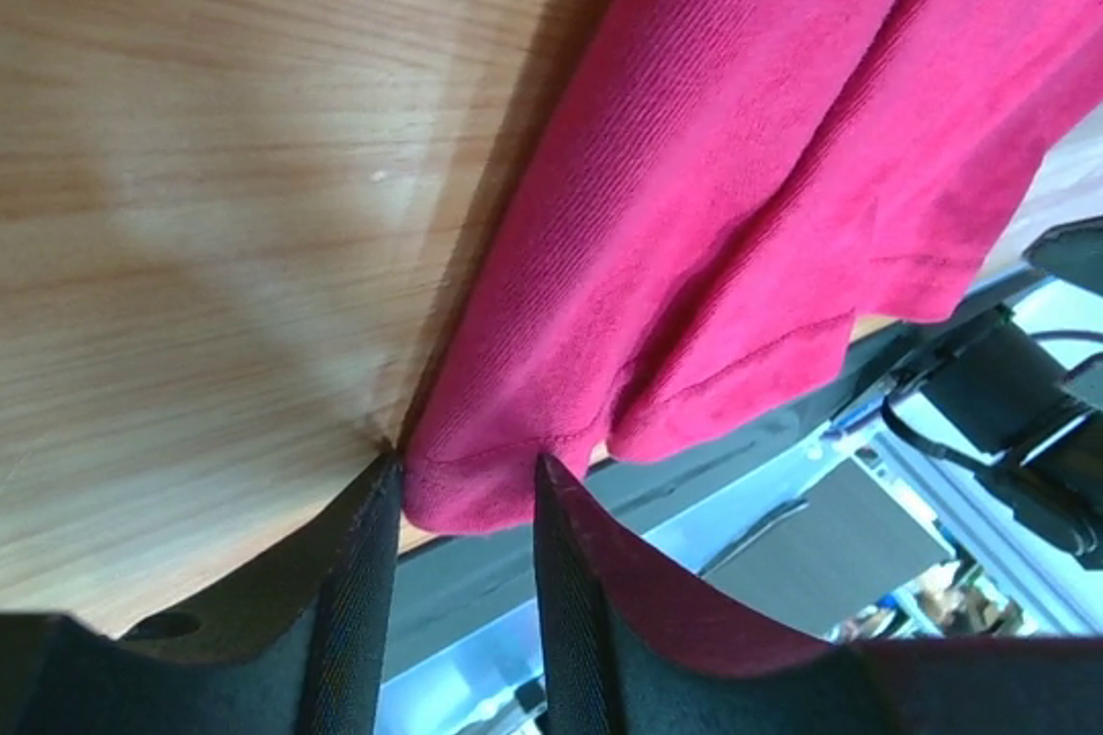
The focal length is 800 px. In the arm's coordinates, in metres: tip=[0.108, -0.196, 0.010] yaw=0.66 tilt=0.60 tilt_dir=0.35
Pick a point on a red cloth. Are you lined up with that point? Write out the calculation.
Red cloth: at (832, 74)
Where the gripper would land if it went straight down: (461, 470)
Error right in the image ≈ 0.059 m
Error up in the image ≈ 0.066 m
Image right, in the arm's axes = (cos(yaw), sin(yaw)) = (cos(0.66), sin(0.66)) = (0.790, 0.613)
Image up, in the arm's axes = (-sin(yaw), cos(yaw)) = (-0.613, 0.790)
Move = error right × image right + error up × image up = 0.059 × (0.790, 0.613) + 0.066 × (-0.613, 0.790) = (0.006, 0.088) m
Goal = tip + move = (0.108, -0.196) + (0.006, 0.088) = (0.114, -0.108) m
Length of the move = √(0.006² + 0.088²) = 0.088 m
Lined up (within 0.02 m)? 0.088 ≥ 0.02, so no
